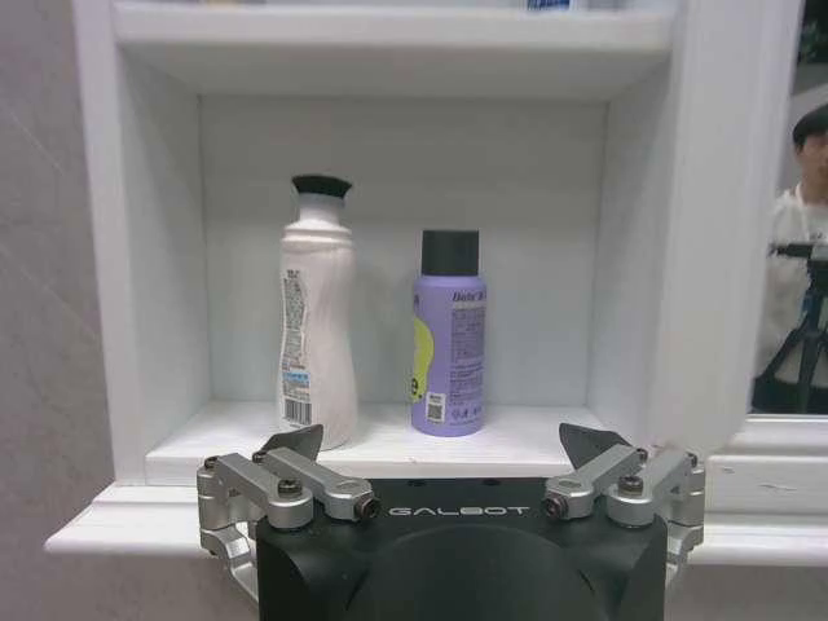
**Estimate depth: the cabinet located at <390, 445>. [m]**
Depth: 0.289m.

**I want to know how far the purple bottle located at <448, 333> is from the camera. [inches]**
Roughly 11.5in.

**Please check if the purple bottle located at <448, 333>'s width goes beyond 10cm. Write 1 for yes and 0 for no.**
0

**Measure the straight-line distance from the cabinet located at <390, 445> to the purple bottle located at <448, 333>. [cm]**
approx 7.2cm

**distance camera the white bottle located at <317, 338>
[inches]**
Close to 10.6in.

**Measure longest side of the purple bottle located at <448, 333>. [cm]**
My estimate is 12.0cm.

